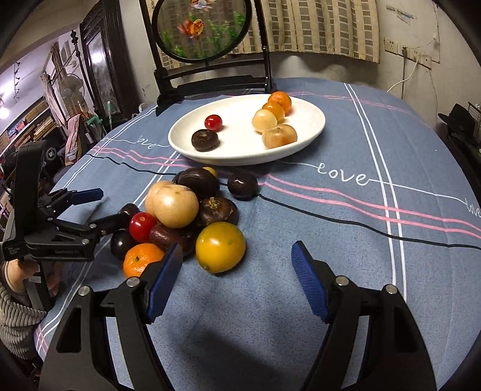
Can you confirm whether the yellow fruit at (221, 242) is narrower than 0.6 inches? Reply YES or NO.
Answer: NO
left or right: which way does the yellow fruit at (221, 242) go to reach the orange at (142, 254)?
Answer: left
